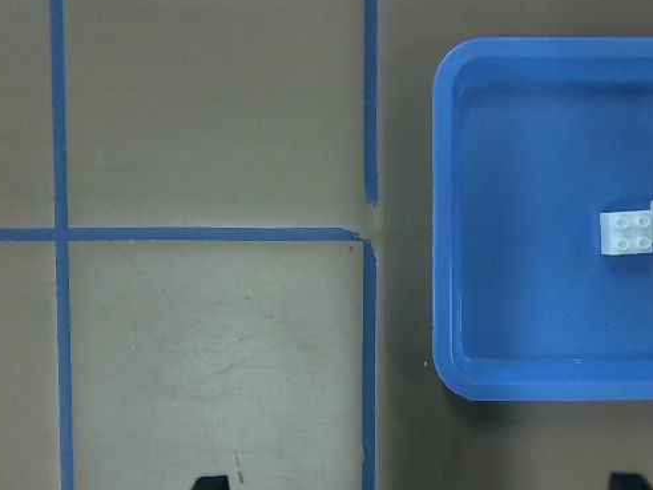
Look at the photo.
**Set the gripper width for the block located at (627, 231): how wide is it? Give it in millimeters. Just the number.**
36

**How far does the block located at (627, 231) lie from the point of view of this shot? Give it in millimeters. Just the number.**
461

